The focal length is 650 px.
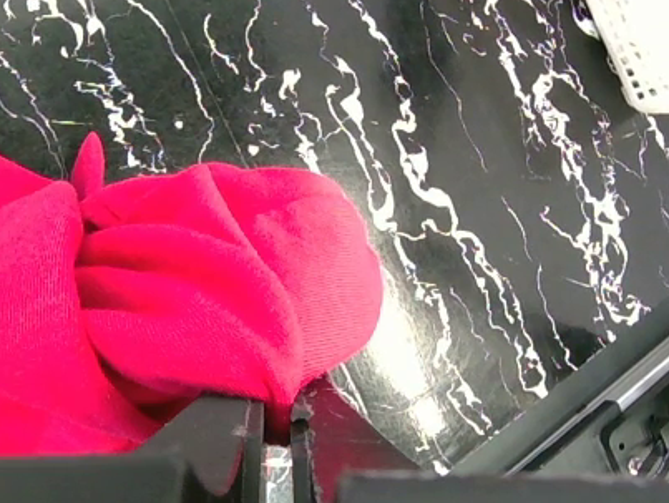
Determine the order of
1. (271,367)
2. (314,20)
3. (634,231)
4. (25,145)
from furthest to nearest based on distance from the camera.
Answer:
(634,231), (314,20), (25,145), (271,367)

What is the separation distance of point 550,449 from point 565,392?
0.045m

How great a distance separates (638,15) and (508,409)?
313 millimetres

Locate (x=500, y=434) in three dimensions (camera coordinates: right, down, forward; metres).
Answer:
(0.120, 0.133, 0.476)

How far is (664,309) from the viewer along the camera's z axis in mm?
566

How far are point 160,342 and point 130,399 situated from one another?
0.016m

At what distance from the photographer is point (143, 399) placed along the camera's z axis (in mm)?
120

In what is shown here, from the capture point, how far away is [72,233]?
13.4 centimetres

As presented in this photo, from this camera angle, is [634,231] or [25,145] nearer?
[25,145]

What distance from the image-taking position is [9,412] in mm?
129

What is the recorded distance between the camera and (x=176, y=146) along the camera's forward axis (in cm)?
38.5

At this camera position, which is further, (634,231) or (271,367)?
(634,231)

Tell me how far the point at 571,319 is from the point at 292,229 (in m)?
0.431

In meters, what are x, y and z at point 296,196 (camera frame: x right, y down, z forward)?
(-0.009, -0.012, 0.146)

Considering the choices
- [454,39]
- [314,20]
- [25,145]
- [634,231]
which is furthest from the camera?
[634,231]

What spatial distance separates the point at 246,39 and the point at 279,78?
3.2 centimetres

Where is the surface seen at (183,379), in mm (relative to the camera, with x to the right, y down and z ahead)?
(-26, 22, 111)

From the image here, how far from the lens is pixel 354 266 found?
141mm

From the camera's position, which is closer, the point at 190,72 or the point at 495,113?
the point at 190,72

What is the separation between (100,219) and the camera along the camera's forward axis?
14.7 cm

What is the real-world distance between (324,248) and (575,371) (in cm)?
43.2

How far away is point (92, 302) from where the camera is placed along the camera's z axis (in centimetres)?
12.6

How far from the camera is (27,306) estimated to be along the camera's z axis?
12.1cm
